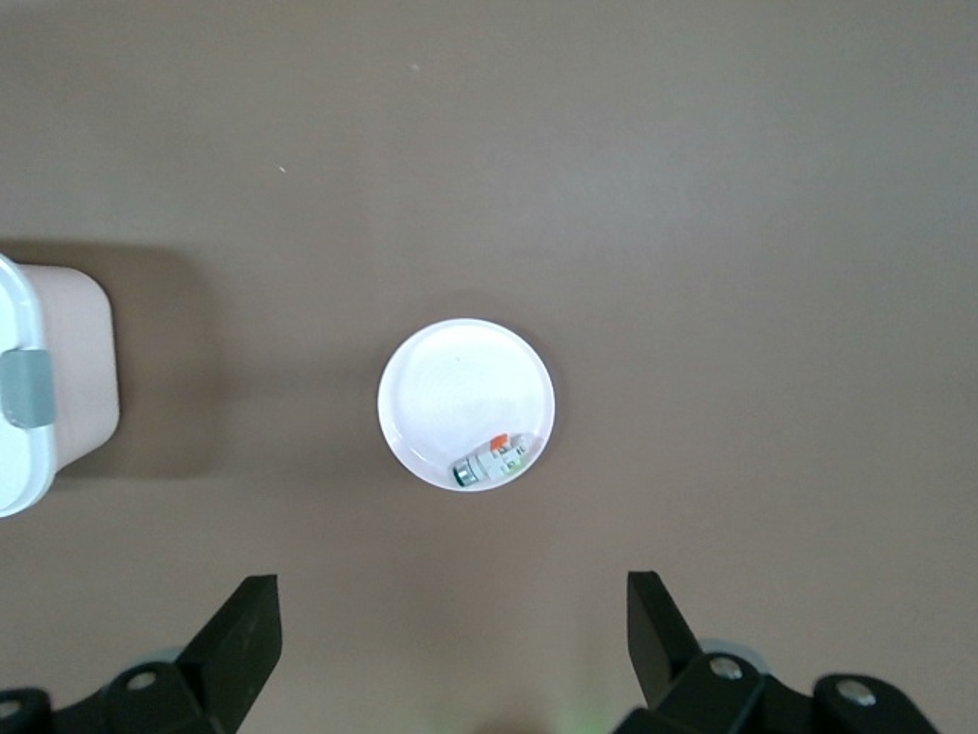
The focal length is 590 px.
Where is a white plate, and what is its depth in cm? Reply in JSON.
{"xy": [463, 383], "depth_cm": 62.4}
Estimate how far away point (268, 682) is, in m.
0.70
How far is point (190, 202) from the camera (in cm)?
60.4
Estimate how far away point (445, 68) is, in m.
0.57
